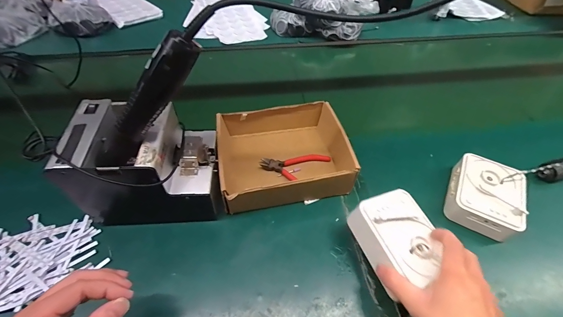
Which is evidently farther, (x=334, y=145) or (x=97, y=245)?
(x=334, y=145)

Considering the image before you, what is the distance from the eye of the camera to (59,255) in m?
0.402

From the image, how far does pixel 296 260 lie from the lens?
1.359ft

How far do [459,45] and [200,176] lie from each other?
1081 millimetres

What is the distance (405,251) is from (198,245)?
0.953 feet

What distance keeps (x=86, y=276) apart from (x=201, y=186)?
0.162 meters

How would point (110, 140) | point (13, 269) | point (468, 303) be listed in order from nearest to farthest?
1. point (468, 303)
2. point (110, 140)
3. point (13, 269)

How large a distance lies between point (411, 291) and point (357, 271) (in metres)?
0.104

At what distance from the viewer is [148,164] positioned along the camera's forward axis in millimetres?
335

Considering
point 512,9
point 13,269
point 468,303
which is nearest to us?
point 468,303

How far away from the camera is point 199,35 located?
80.0cm

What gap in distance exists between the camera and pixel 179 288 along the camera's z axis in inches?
15.20

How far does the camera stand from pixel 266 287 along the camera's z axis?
38.8 cm

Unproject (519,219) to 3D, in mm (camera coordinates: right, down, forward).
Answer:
(354, 90, 417)

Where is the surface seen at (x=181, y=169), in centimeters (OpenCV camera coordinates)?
(-14.3, 1.6, 40.1)

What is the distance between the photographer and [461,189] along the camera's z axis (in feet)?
1.466

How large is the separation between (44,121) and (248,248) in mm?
669

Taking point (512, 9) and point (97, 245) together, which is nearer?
point (97, 245)

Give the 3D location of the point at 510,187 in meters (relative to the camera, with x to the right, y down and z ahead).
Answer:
(0.370, 0.047, 0.452)

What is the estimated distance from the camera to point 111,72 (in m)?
0.801

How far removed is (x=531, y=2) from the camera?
0.962m

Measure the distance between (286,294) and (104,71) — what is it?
30.02 inches

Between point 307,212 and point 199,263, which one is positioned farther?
point 307,212
